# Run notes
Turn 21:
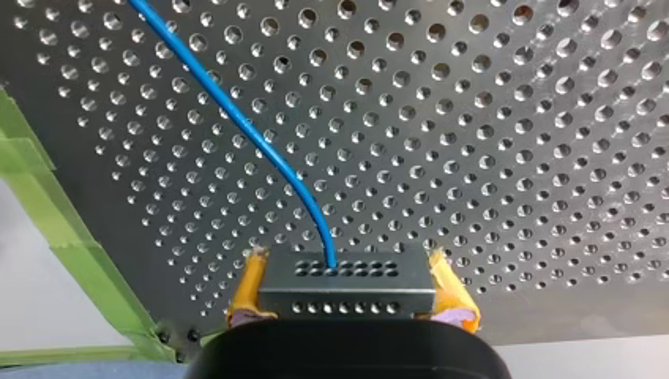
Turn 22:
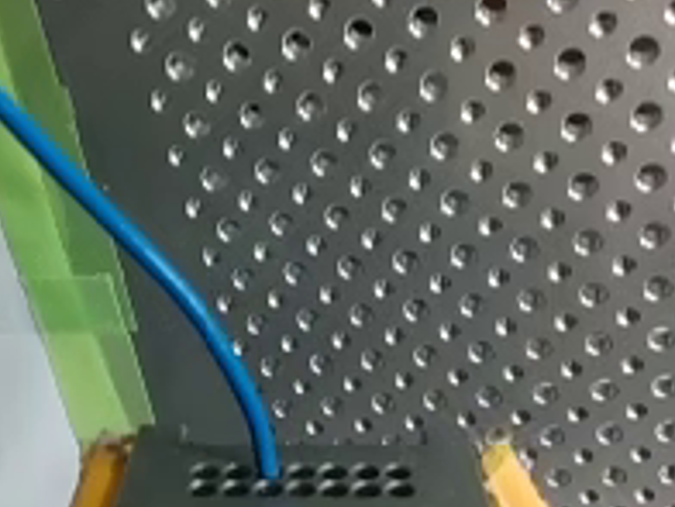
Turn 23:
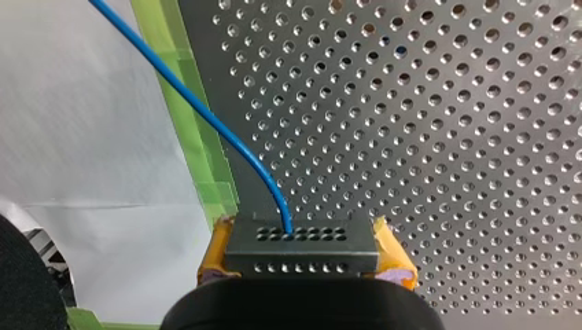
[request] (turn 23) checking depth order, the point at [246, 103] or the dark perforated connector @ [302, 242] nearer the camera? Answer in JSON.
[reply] {"answer": "dark perforated connector @ [302, 242]"}
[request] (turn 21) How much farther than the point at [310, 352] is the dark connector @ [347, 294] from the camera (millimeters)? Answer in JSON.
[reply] {"answer_mm": 25}
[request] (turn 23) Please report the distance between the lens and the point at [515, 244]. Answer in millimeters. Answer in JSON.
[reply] {"answer_mm": 365}
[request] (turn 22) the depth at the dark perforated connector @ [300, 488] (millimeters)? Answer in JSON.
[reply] {"answer_mm": 115}
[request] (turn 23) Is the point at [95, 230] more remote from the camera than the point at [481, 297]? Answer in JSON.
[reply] {"answer": true}
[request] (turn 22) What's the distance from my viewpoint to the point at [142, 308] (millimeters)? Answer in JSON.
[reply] {"answer_mm": 393}
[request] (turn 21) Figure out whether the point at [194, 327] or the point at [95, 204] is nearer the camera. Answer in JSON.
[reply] {"answer": "point at [95, 204]"}
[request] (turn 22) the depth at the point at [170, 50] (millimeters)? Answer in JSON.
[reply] {"answer_mm": 338}
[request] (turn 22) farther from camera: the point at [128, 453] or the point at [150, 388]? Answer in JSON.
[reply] {"answer": "point at [150, 388]"}
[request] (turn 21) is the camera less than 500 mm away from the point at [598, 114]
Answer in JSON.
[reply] {"answer": true}
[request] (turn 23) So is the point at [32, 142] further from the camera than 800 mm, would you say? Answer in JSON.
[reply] {"answer": false}
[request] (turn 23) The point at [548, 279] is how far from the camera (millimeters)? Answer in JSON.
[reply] {"answer_mm": 378}
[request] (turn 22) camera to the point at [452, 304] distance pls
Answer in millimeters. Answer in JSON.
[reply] {"answer_mm": 367}
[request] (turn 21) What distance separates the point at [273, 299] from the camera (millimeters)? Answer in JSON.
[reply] {"answer_mm": 109}
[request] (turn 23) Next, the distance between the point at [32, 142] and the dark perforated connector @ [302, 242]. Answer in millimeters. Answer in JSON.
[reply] {"answer_mm": 450}
